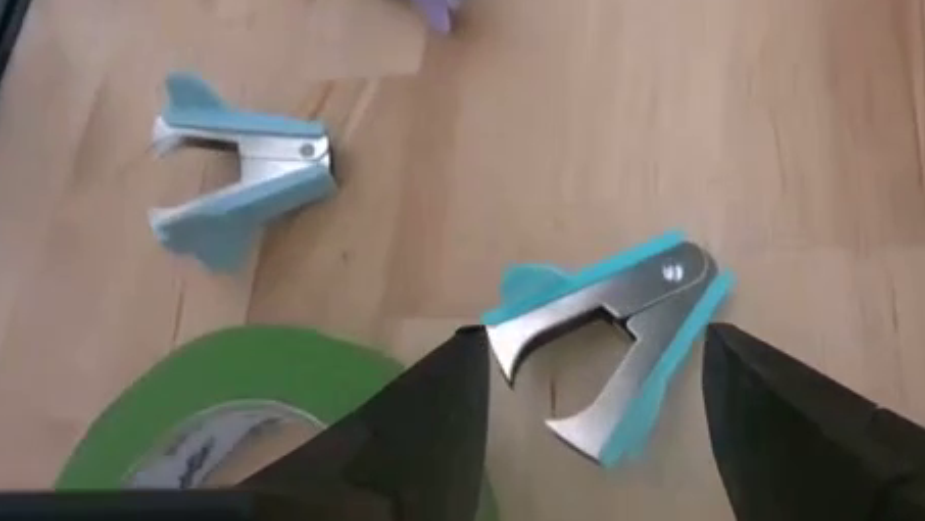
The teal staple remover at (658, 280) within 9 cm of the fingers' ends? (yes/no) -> Yes.
